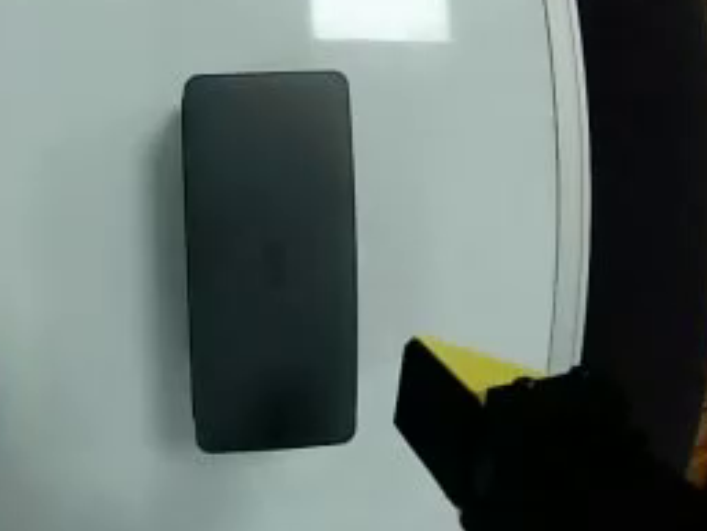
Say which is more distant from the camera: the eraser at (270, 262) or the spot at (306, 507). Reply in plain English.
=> Comparing the eraser at (270, 262) with the spot at (306, 507), the object at greater depth is the spot at (306, 507).
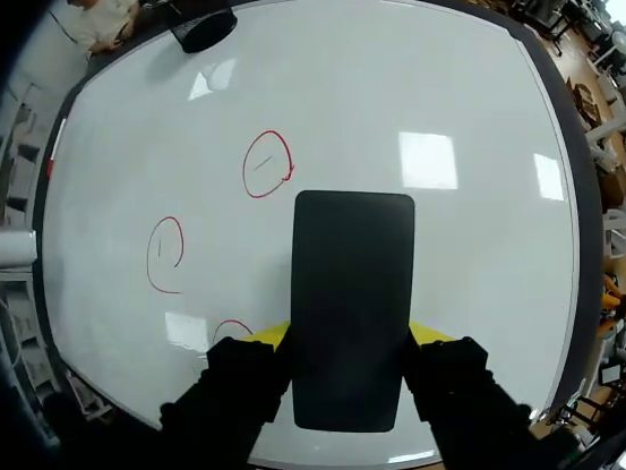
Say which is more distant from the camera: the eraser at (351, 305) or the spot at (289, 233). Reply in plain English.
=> Comparing the eraser at (351, 305) with the spot at (289, 233), the object at greater depth is the spot at (289, 233).
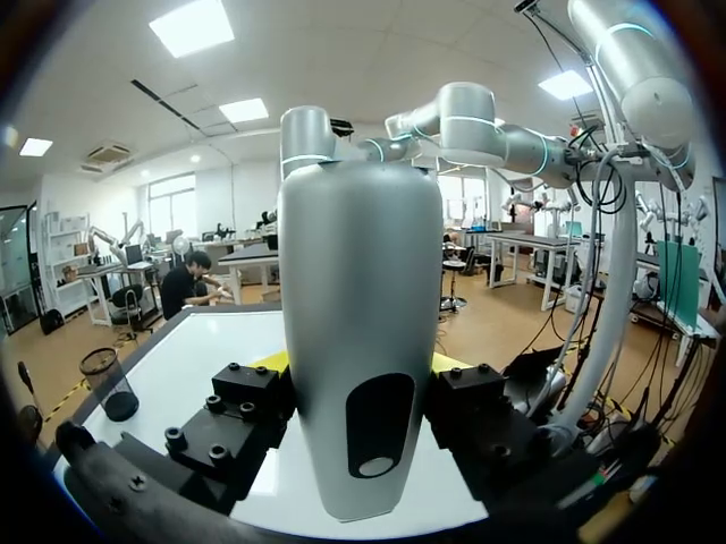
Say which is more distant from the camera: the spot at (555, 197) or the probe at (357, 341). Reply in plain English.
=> Comparing the spot at (555, 197) with the probe at (357, 341), the object at greater depth is the spot at (555, 197).
